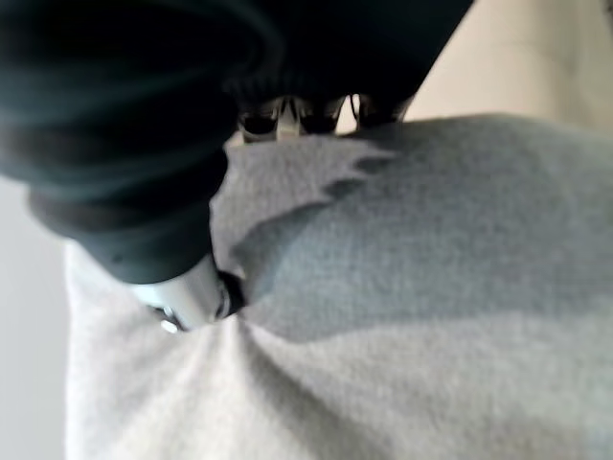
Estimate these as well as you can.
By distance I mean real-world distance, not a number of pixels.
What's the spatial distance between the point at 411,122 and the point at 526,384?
around 8.7 cm

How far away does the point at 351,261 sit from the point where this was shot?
around 9.9 cm

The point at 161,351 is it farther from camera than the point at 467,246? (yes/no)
yes

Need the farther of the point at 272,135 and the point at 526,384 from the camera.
the point at 272,135

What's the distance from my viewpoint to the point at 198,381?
around 10.9 cm

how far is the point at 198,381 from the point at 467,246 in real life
around 10.1 cm

